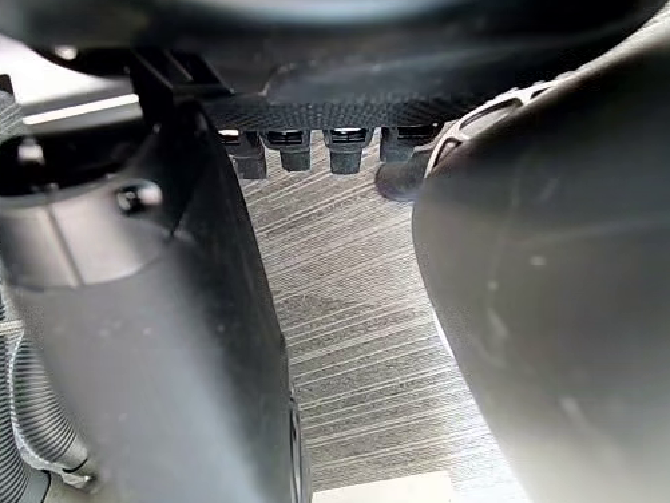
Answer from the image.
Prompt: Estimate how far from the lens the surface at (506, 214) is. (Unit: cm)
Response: Roughly 10.0 centimetres.

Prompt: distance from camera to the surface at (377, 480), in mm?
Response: Roughly 698 millimetres.

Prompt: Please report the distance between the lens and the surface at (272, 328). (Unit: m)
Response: Roughly 0.082 metres.

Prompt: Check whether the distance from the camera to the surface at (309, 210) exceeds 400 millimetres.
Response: Yep.

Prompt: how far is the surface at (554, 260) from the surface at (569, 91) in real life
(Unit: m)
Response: Roughly 0.054 metres.

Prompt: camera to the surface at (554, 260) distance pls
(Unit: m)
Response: Roughly 0.120 metres.

